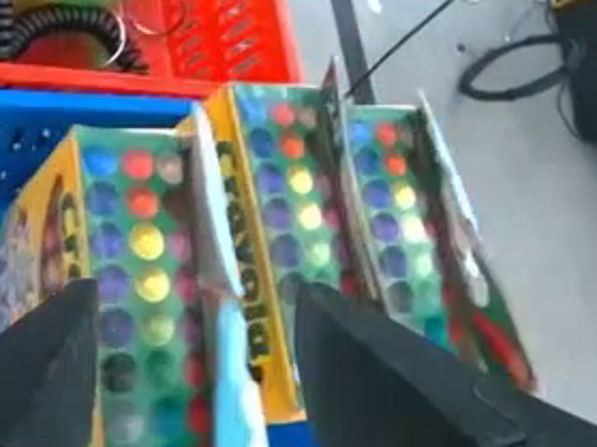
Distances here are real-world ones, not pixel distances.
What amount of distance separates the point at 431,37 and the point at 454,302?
197.6cm

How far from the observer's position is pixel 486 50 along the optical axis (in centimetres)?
217.3

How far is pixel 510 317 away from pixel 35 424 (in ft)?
0.41

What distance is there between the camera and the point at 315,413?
0.332ft

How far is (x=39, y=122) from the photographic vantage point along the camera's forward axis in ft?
0.57

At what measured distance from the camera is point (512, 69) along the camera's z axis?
7.227 ft

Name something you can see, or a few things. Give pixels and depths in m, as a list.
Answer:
- crayon boxes [268, 259]: 0.145 m

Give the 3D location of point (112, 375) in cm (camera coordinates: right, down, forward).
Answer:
(-3.2, 2.6, 11.7)

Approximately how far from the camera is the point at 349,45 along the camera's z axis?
1.84m

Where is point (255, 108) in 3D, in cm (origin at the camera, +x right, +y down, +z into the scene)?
(-1.0, -2.6, 15.4)

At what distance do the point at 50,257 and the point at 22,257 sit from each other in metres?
0.02

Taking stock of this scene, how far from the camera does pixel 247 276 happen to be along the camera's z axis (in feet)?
0.49

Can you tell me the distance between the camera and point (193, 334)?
126mm

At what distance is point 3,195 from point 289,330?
115 mm

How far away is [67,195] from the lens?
13.1 cm

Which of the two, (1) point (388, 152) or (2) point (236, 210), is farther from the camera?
(1) point (388, 152)

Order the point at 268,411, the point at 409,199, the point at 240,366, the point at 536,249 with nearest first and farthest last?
the point at 240,366 < the point at 268,411 < the point at 409,199 < the point at 536,249

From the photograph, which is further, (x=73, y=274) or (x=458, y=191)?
(x=458, y=191)
